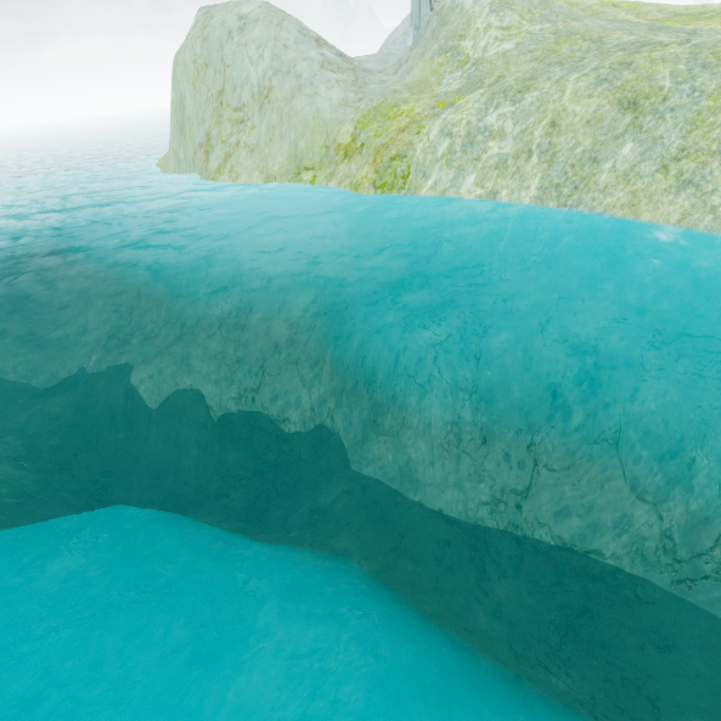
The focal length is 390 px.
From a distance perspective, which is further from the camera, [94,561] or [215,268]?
[215,268]

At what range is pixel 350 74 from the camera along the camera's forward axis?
20474 millimetres

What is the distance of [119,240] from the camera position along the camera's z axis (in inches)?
975

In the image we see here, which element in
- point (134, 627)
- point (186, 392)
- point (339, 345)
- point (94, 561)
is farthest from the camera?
point (186, 392)

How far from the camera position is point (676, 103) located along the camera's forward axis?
1093 cm

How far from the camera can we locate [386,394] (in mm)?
12341

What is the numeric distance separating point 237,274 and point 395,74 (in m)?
14.2

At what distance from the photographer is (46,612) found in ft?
16.7

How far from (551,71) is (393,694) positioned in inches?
724

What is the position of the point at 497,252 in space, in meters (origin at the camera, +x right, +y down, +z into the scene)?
(4.65, -3.66, 13.03)

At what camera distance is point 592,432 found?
31.7ft

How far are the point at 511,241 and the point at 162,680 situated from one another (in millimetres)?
13499

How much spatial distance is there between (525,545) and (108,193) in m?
42.6

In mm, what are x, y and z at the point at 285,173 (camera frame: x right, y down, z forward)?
(-3905, -9726, 20063)

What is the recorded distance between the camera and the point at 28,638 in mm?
4625

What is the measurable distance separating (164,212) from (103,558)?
85.2ft

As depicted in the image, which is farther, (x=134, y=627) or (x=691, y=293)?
(x=691, y=293)

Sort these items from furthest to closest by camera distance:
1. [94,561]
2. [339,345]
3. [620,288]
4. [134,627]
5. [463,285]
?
[339,345] > [463,285] > [620,288] > [94,561] > [134,627]

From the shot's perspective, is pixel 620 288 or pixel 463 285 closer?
pixel 620 288

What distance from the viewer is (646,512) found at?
908 cm

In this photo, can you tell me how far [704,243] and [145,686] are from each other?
13776 mm

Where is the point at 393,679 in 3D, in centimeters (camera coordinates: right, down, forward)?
(38, 366, 453)

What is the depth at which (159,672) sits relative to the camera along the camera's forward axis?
14.2 feet
